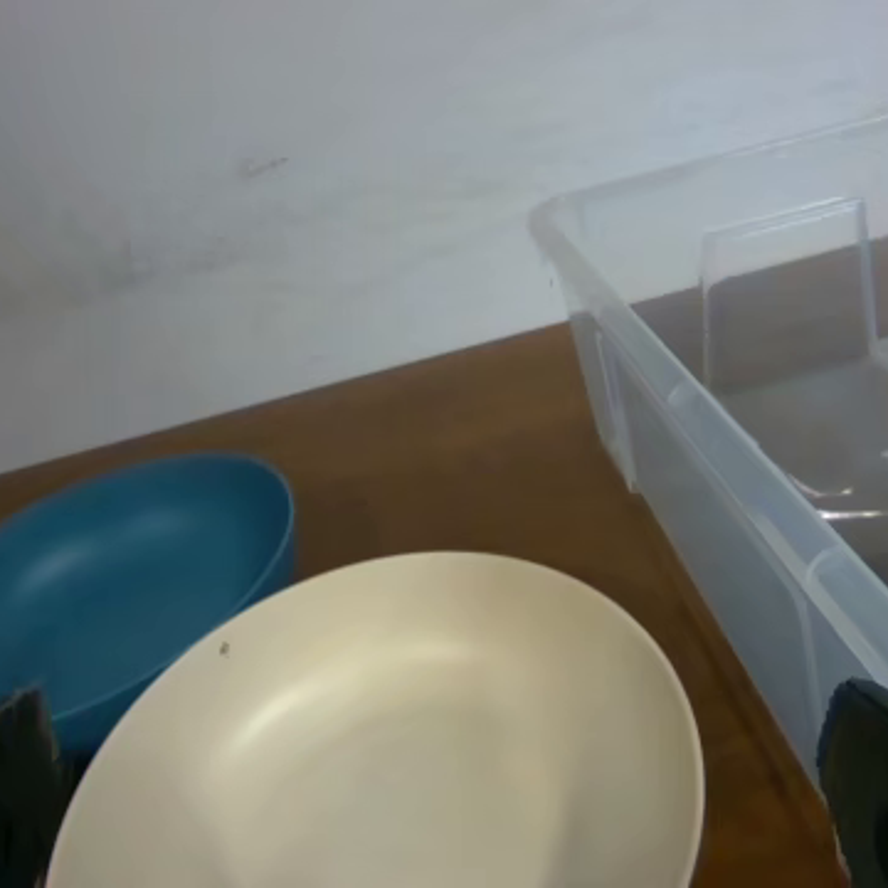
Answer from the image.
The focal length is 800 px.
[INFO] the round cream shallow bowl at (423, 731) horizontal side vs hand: left
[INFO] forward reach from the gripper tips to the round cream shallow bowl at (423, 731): 16.1 cm
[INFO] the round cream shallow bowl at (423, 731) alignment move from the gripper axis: left by 1.0 cm / down by 16.6 cm
